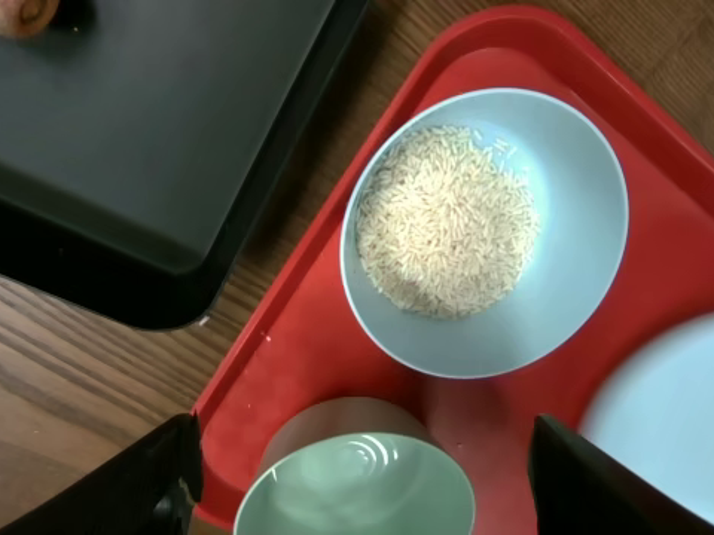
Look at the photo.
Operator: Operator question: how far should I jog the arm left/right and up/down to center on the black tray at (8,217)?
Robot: You'd go 149 mm left and 4 mm up.
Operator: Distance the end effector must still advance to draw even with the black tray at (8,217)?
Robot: Approx. 116 mm.
